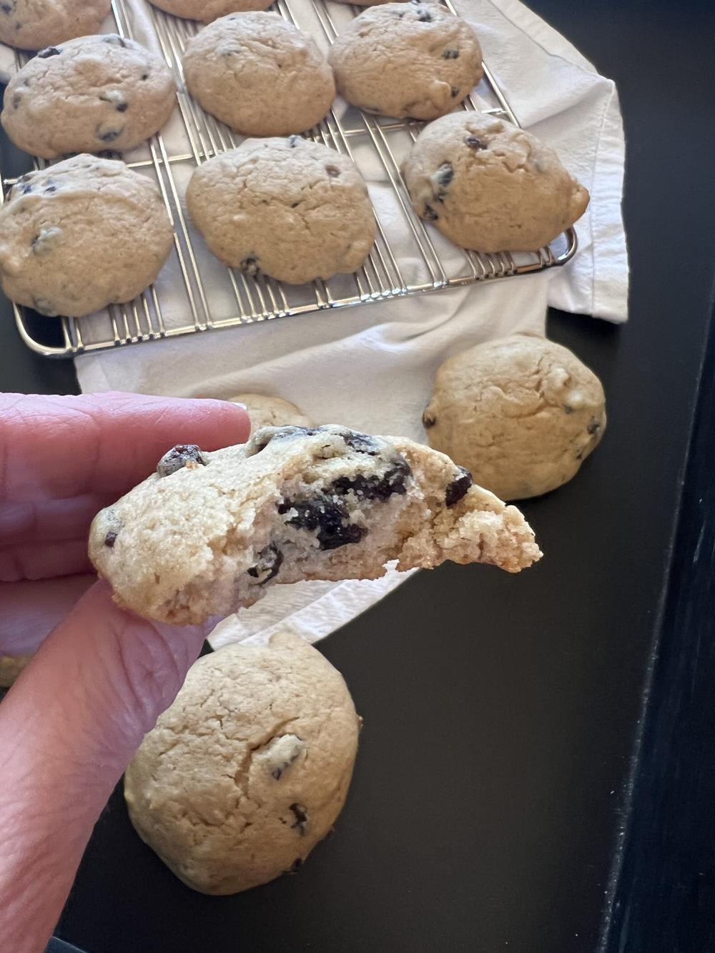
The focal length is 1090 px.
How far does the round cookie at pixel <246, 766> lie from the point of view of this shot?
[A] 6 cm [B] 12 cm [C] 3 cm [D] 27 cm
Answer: [D]
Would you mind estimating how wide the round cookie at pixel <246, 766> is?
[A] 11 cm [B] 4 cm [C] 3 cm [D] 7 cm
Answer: [D]
